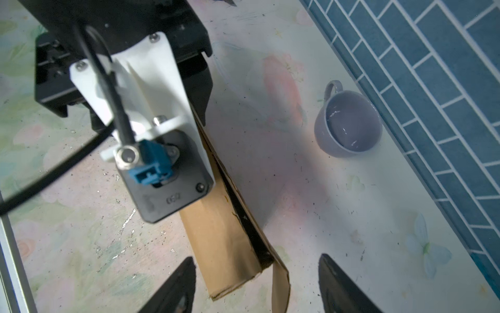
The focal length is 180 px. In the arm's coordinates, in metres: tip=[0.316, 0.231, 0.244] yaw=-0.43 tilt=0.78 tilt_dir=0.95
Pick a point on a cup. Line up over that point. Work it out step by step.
Cup: pixel (348, 125)
Going straight down, the gripper lands at: (227, 232)
Offset right in the picture ≈ 0.251 m
Offset up in the picture ≈ 0.211 m
Picture right, in the arm's axes = (cos(yaw), sin(yaw)) = (cos(-0.43), sin(-0.43)) = (0.909, -0.417)
Picture up, in the arm's axes = (-sin(yaw), cos(yaw)) = (0.417, 0.909)
Move = offset right × picture right + offset up × picture up = 0.251 × (0.909, -0.417) + 0.211 × (0.417, 0.909) = (0.316, 0.087) m
New position = tip + move = (0.316, 0.231) + (0.316, 0.087) = (0.632, 0.318) m
Length of the move = √(0.316² + 0.087²) = 0.328 m
Already lined up (within 0.02 m)? 0.328 ≥ 0.02, so no
